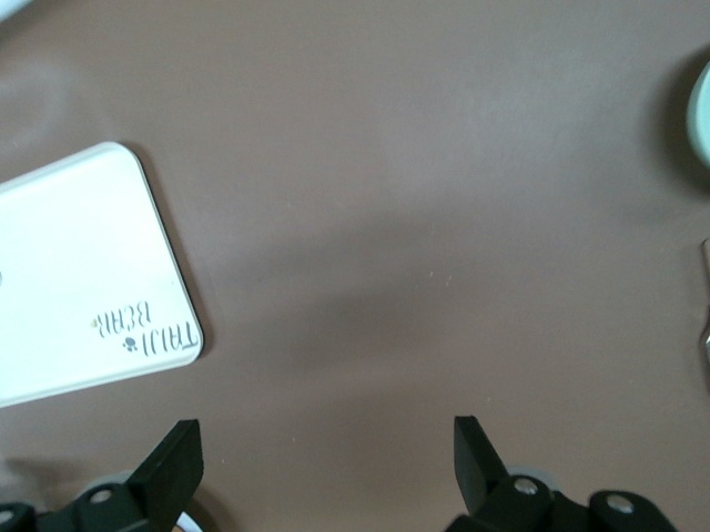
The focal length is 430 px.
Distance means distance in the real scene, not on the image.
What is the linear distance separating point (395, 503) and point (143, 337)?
36.2 centimetres

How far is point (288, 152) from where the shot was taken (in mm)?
441

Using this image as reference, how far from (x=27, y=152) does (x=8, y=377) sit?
0.312 m

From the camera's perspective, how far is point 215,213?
1.551 feet

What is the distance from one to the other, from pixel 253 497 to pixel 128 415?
195 mm

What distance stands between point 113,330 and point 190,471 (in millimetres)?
466

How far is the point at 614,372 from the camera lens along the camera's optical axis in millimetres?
418

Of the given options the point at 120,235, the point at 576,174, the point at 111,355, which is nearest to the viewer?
the point at 576,174

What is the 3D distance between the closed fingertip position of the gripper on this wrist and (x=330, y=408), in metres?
0.344

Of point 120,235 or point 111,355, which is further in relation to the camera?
point 111,355

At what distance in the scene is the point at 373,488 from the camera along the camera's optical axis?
1.643ft

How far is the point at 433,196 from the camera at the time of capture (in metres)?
0.420

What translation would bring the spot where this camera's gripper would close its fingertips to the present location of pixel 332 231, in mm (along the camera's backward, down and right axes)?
(-285, -98, -16)

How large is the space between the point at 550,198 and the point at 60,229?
55.5 centimetres

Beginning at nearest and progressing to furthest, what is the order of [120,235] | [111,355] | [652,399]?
[652,399] < [120,235] < [111,355]

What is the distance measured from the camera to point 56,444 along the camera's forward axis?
1.945 ft

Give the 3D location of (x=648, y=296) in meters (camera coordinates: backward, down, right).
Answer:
(-0.397, 0.027, 0.272)

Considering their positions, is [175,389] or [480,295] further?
[175,389]

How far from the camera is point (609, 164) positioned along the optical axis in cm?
38.2

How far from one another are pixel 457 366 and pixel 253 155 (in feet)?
1.009

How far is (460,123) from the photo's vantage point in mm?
401

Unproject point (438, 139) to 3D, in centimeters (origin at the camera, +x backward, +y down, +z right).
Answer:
(-40.8, -12.3, 7.7)

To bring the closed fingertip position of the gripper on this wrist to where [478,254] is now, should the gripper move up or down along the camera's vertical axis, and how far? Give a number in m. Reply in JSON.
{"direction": "up", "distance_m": 0.073}

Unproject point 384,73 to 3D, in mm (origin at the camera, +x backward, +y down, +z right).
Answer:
(-406, -185, 25)

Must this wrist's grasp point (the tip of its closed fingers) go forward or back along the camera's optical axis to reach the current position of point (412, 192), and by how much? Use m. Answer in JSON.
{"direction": "forward", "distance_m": 0.259}

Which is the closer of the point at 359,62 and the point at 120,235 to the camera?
the point at 359,62

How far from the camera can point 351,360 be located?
474 mm
